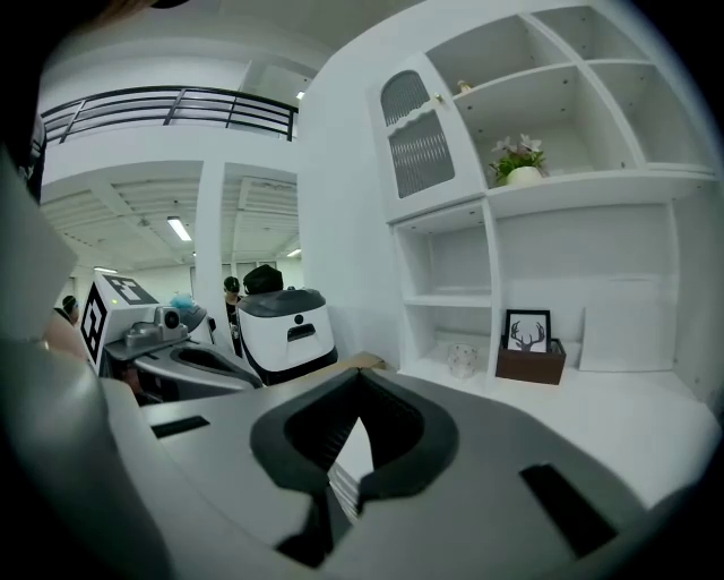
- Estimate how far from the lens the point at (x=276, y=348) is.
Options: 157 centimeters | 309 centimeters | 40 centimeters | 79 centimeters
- 79 centimeters
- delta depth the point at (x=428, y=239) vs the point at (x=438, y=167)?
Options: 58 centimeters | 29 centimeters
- 29 centimeters
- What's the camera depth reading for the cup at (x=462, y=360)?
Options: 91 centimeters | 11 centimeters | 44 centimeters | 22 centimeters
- 44 centimeters
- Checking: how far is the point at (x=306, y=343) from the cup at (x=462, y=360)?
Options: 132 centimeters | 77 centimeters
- 77 centimeters
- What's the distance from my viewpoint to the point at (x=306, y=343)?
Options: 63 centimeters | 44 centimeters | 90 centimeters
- 90 centimeters
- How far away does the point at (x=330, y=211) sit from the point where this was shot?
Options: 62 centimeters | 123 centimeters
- 123 centimeters
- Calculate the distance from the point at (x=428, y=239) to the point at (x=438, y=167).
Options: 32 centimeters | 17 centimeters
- 32 centimeters
